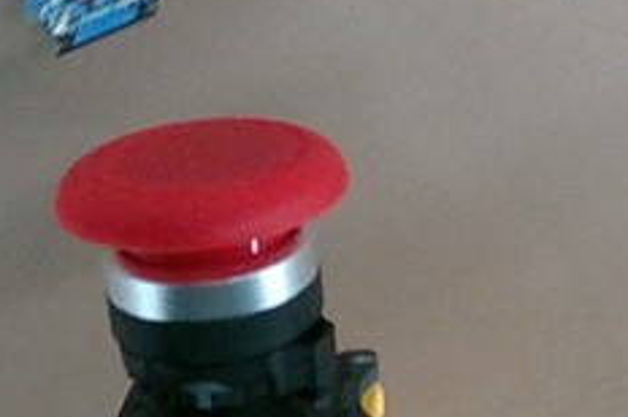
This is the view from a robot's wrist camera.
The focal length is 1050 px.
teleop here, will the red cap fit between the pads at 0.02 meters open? no
